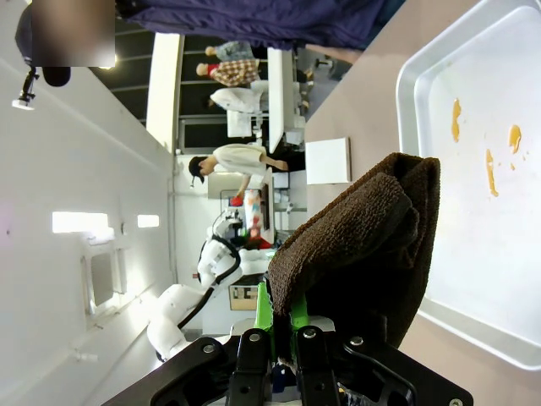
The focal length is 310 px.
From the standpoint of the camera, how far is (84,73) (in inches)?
94.81

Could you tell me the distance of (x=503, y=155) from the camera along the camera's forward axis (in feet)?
0.83

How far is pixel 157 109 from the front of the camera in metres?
5.41

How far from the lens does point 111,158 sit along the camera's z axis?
3.21m

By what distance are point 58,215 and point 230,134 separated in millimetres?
3314

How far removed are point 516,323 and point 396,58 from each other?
0.45m

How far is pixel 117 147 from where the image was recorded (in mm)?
3362

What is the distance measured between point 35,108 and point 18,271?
117.3cm

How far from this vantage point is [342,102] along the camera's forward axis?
75.2cm

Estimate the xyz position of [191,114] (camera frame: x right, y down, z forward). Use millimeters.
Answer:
(-1622, -1913, 5990)

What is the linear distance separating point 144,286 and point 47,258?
233.1 cm

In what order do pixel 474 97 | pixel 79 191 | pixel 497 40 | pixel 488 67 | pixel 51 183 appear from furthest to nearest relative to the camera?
pixel 79 191 → pixel 51 183 → pixel 474 97 → pixel 488 67 → pixel 497 40

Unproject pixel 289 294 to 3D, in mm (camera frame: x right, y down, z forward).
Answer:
(7, 34, 118)

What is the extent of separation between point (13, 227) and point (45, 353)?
93.9 centimetres

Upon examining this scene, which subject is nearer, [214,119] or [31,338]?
[31,338]

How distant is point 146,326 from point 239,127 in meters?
3.43

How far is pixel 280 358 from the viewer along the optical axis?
0.356 feet

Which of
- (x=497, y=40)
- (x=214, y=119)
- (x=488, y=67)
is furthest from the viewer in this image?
(x=214, y=119)

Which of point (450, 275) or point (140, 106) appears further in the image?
point (140, 106)

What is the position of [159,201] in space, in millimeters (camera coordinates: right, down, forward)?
(-1932, -115, 5129)

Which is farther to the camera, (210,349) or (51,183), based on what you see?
(51,183)

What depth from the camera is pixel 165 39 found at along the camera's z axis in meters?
5.32

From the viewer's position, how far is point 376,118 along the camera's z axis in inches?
22.34
